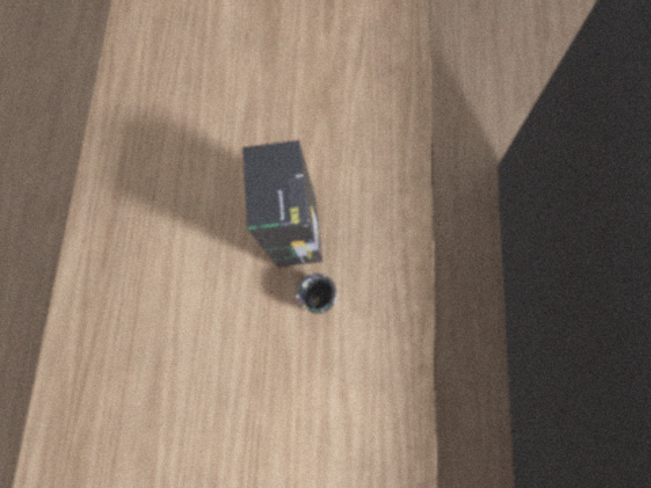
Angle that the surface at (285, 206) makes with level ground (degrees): 0
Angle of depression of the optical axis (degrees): 73
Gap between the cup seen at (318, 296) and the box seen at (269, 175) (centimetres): 2.5
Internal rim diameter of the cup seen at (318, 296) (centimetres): 3.9
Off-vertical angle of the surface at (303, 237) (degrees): 0
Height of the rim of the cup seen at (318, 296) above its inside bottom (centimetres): 4.2
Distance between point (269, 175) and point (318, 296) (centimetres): 19.1
